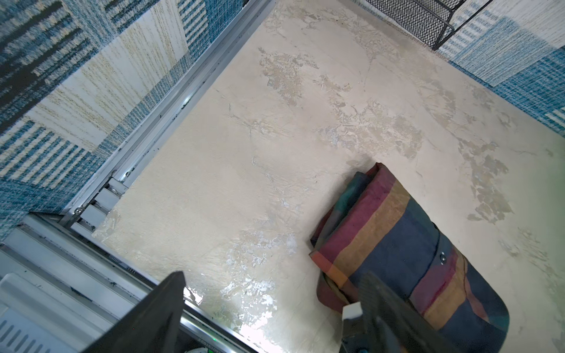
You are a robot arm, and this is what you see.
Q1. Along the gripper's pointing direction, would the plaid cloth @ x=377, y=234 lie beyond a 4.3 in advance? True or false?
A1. true

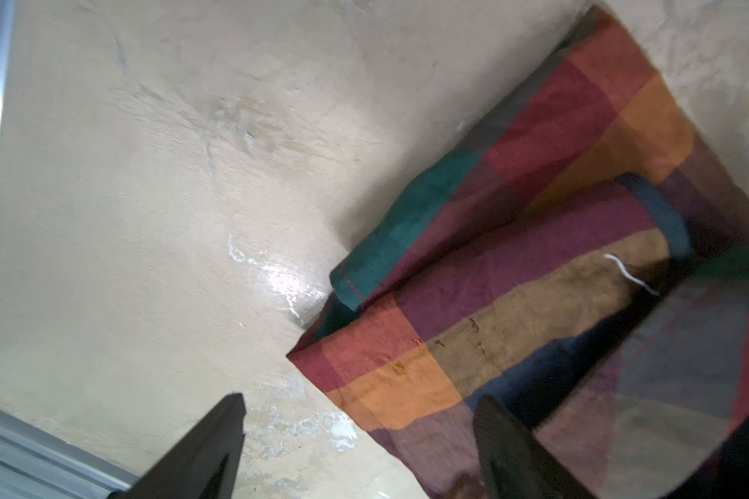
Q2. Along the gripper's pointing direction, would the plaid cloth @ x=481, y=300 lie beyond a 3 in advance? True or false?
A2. false

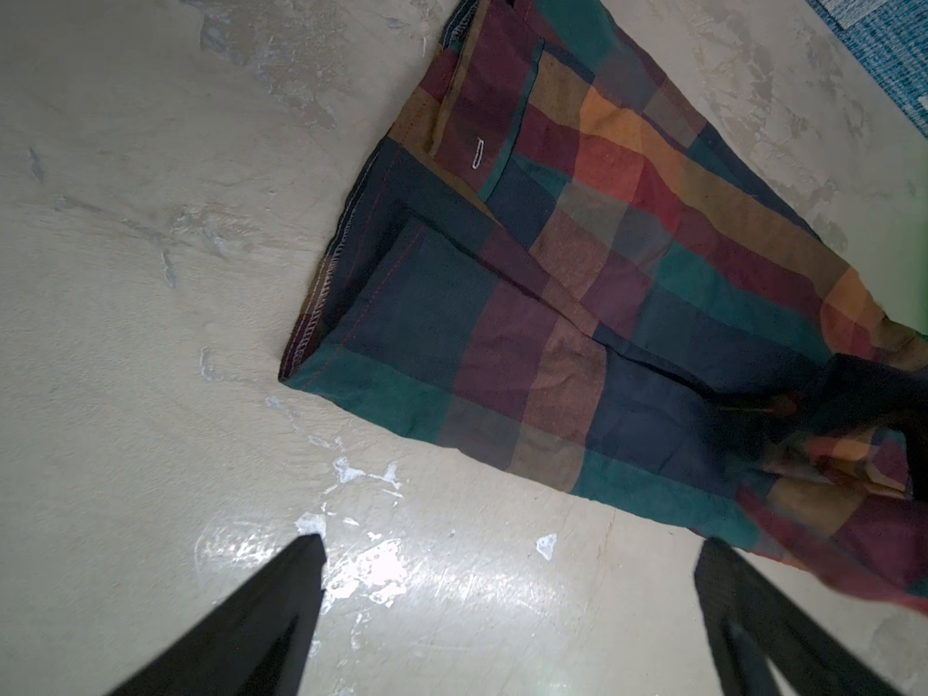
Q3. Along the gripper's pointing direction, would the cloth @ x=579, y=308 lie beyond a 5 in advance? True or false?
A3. true

